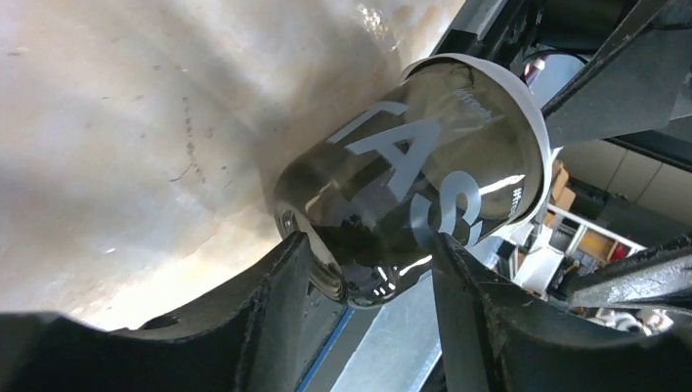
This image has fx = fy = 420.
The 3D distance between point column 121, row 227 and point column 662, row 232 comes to 460.6 cm.
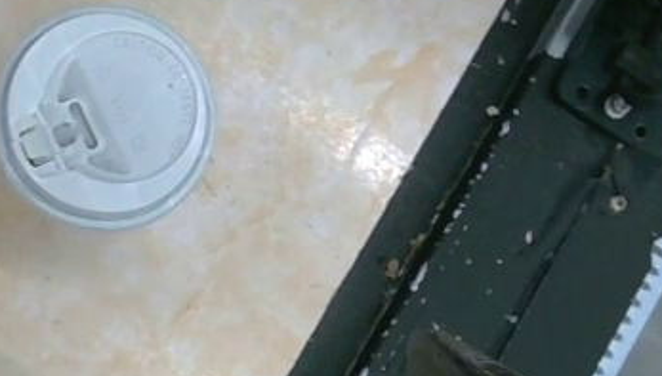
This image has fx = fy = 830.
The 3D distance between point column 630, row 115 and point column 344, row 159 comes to 16.3 cm.
